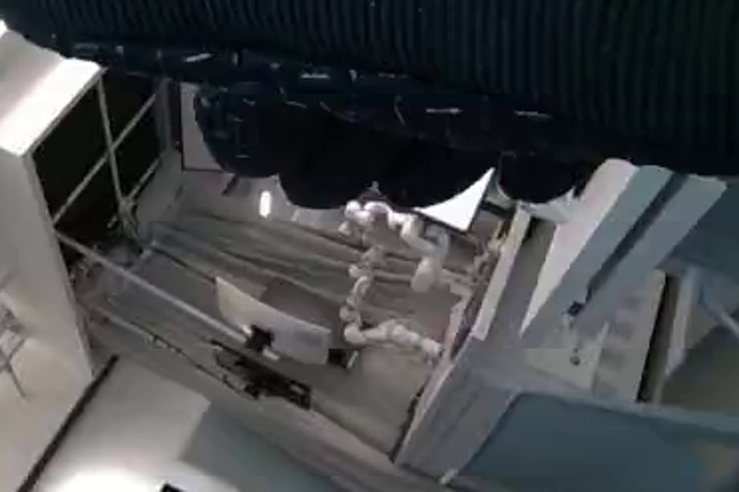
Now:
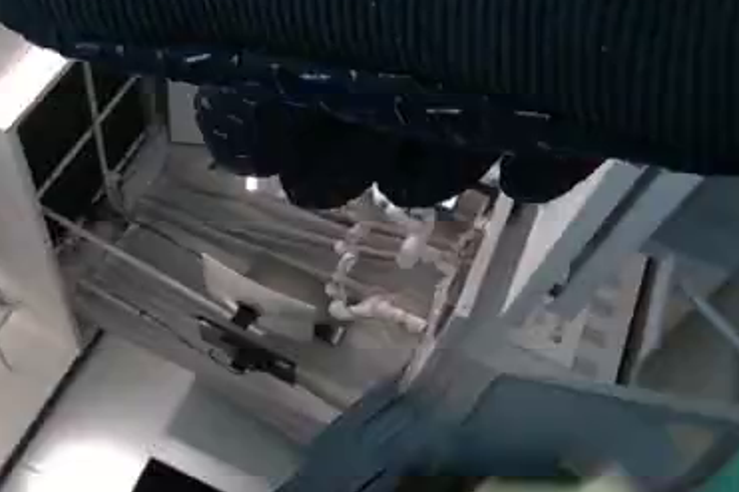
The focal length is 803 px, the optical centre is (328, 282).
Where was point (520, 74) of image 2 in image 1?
on the gripper
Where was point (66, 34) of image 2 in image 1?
on the gripper
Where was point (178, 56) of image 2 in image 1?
on the gripper
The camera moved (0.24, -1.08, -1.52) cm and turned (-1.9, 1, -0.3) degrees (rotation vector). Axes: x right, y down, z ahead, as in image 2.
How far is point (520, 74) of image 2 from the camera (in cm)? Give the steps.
Same point in image 1: it moves with the camera, so can't triangulate
Depth ≈ 7.0 cm
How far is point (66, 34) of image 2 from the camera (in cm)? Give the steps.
Same point in image 1: it moves with the camera, so can't triangulate
Depth ≈ 8.5 cm
